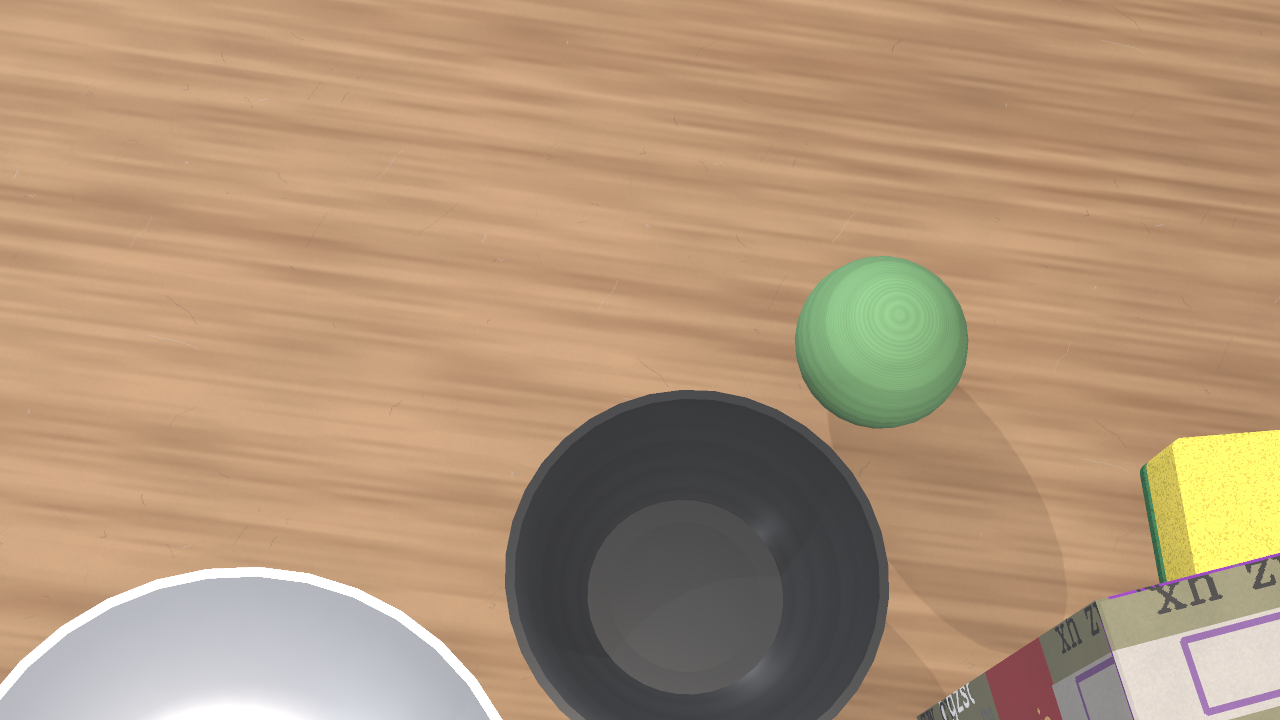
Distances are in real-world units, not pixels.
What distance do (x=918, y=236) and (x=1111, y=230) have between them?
0.070m

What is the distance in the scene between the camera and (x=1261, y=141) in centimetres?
79.4

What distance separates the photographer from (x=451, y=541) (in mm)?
719

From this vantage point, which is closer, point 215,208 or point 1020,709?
point 1020,709

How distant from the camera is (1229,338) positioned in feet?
2.524

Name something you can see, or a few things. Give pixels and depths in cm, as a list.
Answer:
- ball (881, 342): 69.7 cm

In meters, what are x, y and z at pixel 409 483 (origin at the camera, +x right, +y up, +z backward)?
(-0.076, -0.041, -0.723)

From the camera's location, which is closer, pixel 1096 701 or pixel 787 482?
pixel 1096 701

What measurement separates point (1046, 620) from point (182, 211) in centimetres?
32.0

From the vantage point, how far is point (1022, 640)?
0.729m

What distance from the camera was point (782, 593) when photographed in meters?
0.721

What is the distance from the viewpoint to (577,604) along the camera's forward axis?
710 millimetres

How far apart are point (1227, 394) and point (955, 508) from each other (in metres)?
0.107

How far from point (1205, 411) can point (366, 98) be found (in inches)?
12.19

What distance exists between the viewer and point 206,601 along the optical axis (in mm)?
674

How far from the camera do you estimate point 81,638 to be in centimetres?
66.2

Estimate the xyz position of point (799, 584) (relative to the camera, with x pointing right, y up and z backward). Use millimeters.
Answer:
(52, -73, -718)

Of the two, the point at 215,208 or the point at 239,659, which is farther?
the point at 215,208
